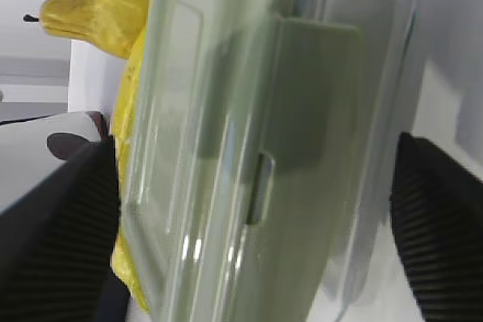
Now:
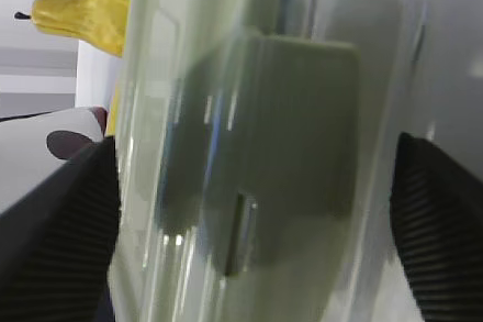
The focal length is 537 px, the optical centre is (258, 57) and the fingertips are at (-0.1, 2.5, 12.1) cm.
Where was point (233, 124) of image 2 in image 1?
[256, 93]
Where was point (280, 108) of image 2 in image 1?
[295, 80]
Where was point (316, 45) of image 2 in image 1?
[327, 26]
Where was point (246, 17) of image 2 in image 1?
[269, 2]
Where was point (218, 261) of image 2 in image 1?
[241, 211]
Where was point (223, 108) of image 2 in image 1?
[248, 79]
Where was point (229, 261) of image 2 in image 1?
[250, 211]
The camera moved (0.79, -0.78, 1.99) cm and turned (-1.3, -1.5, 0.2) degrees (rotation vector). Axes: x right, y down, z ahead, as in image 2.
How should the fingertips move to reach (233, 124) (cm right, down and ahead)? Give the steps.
In image 1: (256, 93)
Lens distortion: small
Corrected for the turn = (256, 93) rotated by (1.3, 1.5, -0.2) degrees = (270, 81)
Parallax in y = 81 - 124 = -43 px
Pixels from centre = 81 - 57 = 24 px
Depth = (focal length × move down - pixels from centre × move ahead) / parallax = (537 × (-0.78) - 24 × 1.99) / (-43) = (-418.86 - 47.76) / (-43) = -466.62 / (-43) = 10.9 cm
Right of the camera = (x - centre x) × depth / focal length = (233 - 258) × 10.9 / 537 = -0.5 cm
Down from the camera = (y - centre y) × depth / focal length = (124 - 57) × 10.9 / 537 = 1.4 cm
Offset = (right, down, depth) - fingertips = (-0.5, 1.4, 10.9) - (-0.1, 2.5, 12.1) = (-0.4, -1.1, -1.2) cm
Between the fingers? maybe
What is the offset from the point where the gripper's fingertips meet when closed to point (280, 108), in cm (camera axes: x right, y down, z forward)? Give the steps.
In image 1: (295, 80)
Lens distortion: small
Corrected for the turn = (295, 80) rotated by (1.3, 1.5, -0.2) degrees = (309, 68)
Parallax in y = 68 - 108 = -40 px
Pixels from centre = 68 - 57 = 11 px
Depth = (focal length × move down - pixels from centre × move ahead) / parallax = (537 × (-0.78) - 11 × 1.99) / (-40) = (-418.86 - 21.89) / (-40) = -440.75 / (-40) = 11.0 cm
Right of the camera = (x - centre x) × depth / focal length = (280 - 258) × 11.0 / 537 = 0.5 cm
Down from the camera = (y - centre y) × depth / focal length = (108 - 57) × 11.0 / 537 = 1.0 cm
Offset = (right, down, depth) - fingertips = (0.5, 1.0, 11.0) - (-0.1, 2.5, 12.1) = (0.6, -1.5, -1.1) cm
Between the fingers? no
